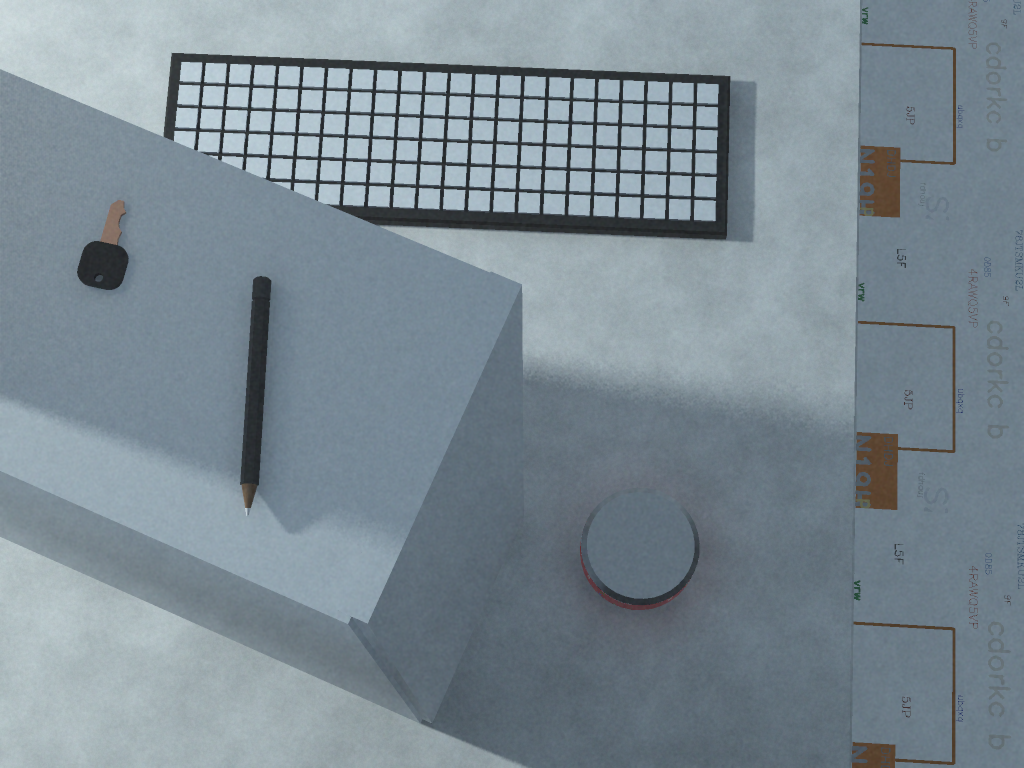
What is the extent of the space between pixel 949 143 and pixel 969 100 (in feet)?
0.188

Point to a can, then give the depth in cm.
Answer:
[639,548], 135.6 cm

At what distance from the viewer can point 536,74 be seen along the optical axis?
4.819 ft

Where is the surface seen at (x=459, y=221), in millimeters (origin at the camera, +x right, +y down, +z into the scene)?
(-40, -123, 1440)

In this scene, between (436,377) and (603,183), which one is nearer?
(436,377)

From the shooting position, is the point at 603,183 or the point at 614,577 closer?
the point at 614,577

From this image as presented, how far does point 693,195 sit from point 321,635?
614mm

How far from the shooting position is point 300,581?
2.669ft

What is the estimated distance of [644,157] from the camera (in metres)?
1.451

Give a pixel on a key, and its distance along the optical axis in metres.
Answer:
(105,254), 0.847 metres

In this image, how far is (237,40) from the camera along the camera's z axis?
1.493 meters

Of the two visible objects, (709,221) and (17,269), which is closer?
(17,269)

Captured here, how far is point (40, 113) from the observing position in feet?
2.846

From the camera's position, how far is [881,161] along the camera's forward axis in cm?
212.0

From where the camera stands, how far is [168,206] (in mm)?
856

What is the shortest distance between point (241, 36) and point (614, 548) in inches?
19.81

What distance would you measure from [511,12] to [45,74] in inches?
14.50

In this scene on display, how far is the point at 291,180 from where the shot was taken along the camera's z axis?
4.754 ft

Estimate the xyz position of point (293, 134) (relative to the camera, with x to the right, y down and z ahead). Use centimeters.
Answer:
(-16.8, -19.1, 145.8)
